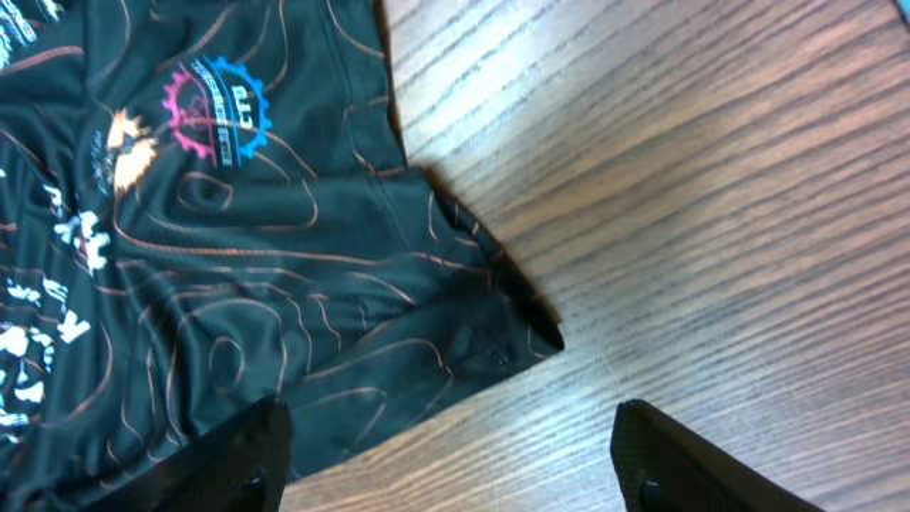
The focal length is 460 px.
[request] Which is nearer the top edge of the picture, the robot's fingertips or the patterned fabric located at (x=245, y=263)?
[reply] the patterned fabric located at (x=245, y=263)
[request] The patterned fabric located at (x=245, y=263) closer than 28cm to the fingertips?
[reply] yes
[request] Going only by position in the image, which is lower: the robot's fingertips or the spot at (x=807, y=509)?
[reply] the spot at (x=807, y=509)
